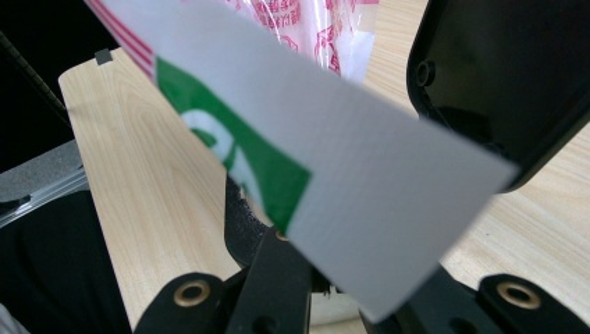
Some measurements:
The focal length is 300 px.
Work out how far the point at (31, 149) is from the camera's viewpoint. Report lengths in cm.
118.6 cm
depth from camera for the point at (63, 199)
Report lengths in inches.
14.4 in
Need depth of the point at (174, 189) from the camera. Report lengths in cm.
24.3 cm
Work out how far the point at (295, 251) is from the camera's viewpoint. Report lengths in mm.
73 mm
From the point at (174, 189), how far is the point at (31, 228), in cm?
20.9 cm
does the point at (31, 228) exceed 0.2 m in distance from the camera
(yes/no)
yes
